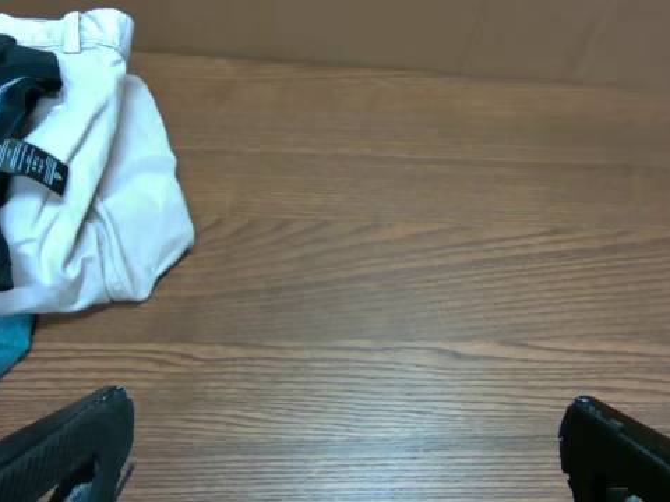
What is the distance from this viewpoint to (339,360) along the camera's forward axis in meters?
0.342

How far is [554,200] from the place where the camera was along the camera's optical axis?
462 millimetres

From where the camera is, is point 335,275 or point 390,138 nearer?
point 335,275

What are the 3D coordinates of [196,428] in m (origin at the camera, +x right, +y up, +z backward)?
(-0.093, -0.119, -0.305)

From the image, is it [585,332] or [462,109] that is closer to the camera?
[585,332]

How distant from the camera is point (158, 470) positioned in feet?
0.946

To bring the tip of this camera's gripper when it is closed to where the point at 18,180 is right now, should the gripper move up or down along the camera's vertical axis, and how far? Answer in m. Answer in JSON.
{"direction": "up", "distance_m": 0.081}

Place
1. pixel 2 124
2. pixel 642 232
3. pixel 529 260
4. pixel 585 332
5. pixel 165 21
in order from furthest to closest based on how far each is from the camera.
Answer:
pixel 165 21
pixel 642 232
pixel 529 260
pixel 585 332
pixel 2 124

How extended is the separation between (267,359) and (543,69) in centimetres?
51.0

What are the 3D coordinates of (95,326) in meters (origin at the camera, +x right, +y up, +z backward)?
(-0.178, -0.057, -0.341)

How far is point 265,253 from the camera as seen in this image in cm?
39.4

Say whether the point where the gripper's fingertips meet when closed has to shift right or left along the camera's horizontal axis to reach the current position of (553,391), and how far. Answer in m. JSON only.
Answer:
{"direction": "right", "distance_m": 0.165}

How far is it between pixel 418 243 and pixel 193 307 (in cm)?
20.1

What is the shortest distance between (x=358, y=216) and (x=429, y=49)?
268 millimetres

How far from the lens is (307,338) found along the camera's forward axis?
0.351 meters

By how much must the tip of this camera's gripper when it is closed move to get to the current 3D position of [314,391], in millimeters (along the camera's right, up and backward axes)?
(-17, -67, -232)

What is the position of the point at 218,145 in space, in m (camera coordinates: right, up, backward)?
(-0.119, 0.108, -0.468)

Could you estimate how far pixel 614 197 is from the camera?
0.473 m

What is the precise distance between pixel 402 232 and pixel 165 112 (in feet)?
0.941

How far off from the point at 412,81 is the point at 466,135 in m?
0.110

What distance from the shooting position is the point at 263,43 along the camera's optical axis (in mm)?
548

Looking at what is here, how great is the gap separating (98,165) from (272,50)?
29.3cm

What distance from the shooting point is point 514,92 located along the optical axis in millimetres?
571

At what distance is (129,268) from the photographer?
0.349 m

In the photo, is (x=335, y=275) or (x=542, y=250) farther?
(x=542, y=250)

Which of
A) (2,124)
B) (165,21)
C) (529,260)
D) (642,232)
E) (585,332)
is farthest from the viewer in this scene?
(165,21)

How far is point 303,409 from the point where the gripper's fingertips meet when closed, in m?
0.237
